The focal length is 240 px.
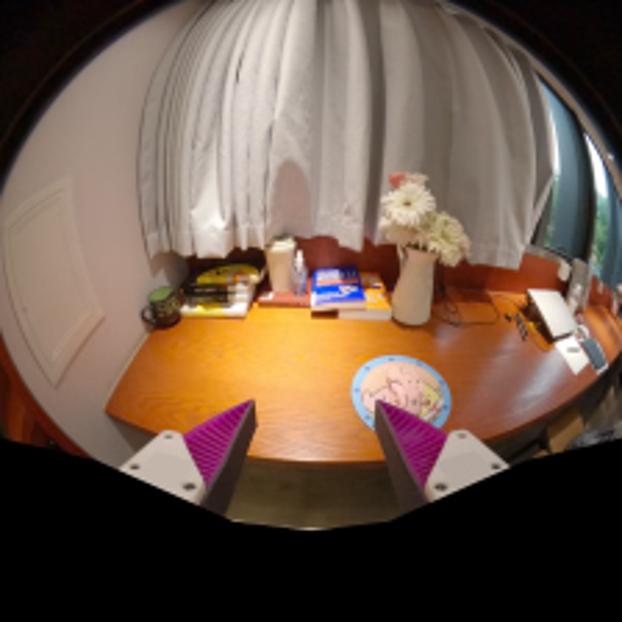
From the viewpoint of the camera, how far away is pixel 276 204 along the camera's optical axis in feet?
1.848

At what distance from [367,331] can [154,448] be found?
1.908 ft

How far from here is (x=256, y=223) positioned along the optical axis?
0.561 metres

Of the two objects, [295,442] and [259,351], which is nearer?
[295,442]

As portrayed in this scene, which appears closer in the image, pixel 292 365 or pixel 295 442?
pixel 295 442

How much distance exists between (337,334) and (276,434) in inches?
11.90

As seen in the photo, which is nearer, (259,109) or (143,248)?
(259,109)

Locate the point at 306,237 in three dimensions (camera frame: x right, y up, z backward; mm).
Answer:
(-14, 214, -693)

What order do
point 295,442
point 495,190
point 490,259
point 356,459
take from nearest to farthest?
1. point 356,459
2. point 295,442
3. point 495,190
4. point 490,259

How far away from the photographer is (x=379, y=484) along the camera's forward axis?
2.971 feet

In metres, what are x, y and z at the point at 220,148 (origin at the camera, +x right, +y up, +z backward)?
(-0.208, 0.371, -0.436)

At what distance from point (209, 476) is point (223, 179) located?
0.563 m

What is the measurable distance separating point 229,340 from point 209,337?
0.061 metres

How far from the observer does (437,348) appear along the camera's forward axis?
21.89 inches

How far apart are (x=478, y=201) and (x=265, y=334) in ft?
2.294

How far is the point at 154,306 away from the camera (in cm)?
57.8

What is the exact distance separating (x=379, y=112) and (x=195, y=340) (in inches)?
30.95

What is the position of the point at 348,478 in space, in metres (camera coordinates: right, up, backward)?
(0.177, -0.809, -0.947)

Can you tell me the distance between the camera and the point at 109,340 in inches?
17.10

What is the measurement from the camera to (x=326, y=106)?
1.628 feet

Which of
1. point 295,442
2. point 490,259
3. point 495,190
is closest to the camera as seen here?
point 295,442

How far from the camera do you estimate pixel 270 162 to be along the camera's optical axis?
48.6 cm

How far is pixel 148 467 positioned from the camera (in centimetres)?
6.3
